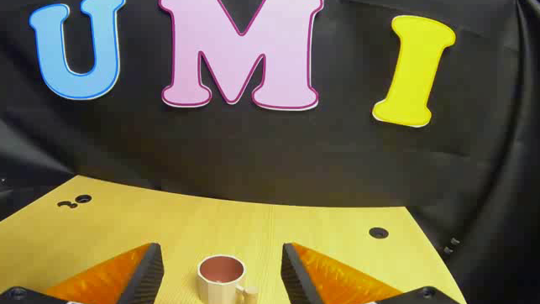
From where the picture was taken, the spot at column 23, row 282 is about 30.9 cm away.
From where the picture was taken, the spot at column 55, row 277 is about 36.2 cm away.
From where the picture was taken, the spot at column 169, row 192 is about 77.7 cm away.
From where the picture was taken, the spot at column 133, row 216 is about 63.4 cm away.
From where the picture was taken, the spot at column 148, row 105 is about 59.1 cm away.
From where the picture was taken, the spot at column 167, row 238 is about 57.2 cm away.
